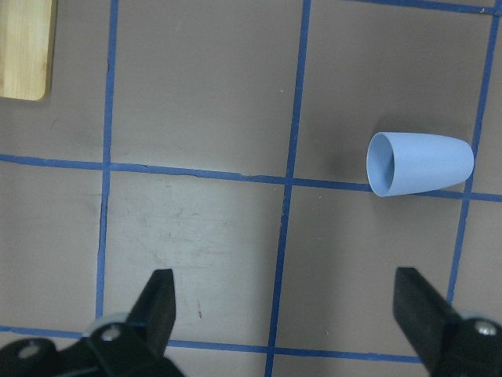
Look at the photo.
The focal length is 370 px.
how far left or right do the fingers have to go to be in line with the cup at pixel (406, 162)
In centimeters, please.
Just about 14.8 cm right.

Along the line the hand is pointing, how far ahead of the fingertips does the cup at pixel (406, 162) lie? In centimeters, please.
25.9 cm forward.

